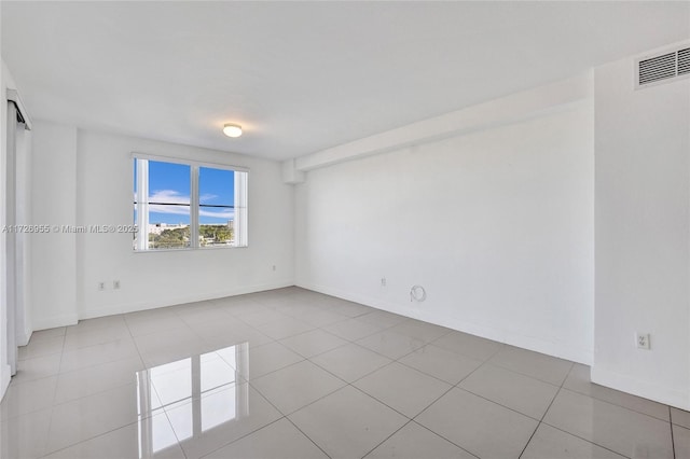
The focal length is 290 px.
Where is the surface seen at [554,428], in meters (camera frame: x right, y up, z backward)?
(1.31, -1.24, -1.83)

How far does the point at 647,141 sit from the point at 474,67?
1383 millimetres

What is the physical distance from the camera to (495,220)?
3.28 meters

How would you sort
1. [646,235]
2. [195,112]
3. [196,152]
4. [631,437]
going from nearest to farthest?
[631,437] → [646,235] → [195,112] → [196,152]

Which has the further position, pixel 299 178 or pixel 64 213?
pixel 299 178

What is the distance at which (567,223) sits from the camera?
2791 millimetres

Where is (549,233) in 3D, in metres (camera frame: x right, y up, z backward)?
(2.02, -0.04, -2.90)

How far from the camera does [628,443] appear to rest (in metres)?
1.71

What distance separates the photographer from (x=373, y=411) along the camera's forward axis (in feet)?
6.58

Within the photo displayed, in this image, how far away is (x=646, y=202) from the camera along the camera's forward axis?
7.17 ft

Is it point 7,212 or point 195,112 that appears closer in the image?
point 7,212

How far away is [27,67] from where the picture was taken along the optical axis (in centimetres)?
235

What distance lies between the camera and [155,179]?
4500mm

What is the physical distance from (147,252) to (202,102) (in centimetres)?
260

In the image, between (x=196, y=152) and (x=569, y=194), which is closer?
(x=569, y=194)

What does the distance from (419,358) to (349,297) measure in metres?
2.25

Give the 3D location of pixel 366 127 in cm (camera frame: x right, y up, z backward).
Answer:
(28, 134, -388)

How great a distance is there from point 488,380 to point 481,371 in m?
0.16

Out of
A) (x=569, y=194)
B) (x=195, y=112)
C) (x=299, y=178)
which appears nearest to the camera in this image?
(x=569, y=194)

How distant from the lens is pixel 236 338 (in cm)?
330

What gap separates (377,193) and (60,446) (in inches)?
157

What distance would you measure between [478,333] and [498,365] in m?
0.74

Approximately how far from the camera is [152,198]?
4.46 metres
